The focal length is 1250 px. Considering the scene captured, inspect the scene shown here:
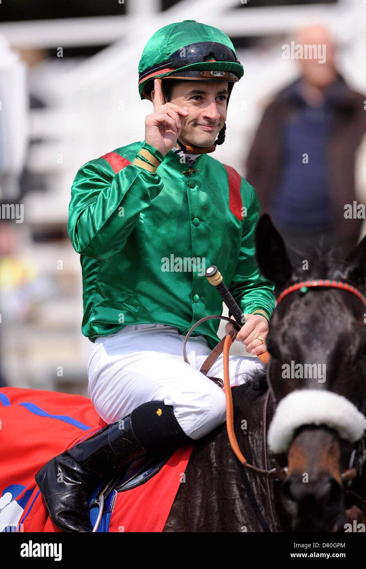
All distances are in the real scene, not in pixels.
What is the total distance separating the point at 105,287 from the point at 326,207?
448cm

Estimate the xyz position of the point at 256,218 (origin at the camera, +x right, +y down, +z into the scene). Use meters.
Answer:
(0.34, -0.31, 5.77)

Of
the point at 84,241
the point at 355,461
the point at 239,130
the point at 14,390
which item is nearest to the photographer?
the point at 355,461

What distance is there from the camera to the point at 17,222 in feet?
41.2

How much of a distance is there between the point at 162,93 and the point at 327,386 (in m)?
1.97

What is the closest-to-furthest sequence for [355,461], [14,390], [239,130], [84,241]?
[355,461] → [84,241] → [14,390] → [239,130]

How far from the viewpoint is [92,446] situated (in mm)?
4660

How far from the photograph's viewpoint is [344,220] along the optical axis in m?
9.26

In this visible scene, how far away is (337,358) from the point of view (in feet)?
11.5

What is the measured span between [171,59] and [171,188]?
54cm

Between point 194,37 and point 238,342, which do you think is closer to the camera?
point 194,37

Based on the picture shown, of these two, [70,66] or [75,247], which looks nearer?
[75,247]

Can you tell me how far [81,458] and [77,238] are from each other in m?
0.83

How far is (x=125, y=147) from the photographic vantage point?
5.32 metres

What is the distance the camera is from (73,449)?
484cm

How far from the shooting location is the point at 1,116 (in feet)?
39.7

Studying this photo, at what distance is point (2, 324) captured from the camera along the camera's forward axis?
12.9m

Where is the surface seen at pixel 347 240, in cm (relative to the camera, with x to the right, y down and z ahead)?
(119, -32, 905)

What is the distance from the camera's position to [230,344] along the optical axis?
4.92 m

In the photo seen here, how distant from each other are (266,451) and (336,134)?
569 centimetres

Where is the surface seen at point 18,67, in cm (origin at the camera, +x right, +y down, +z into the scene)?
(-163, -215, 1234)

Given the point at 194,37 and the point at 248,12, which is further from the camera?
the point at 248,12

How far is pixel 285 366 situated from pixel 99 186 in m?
1.54
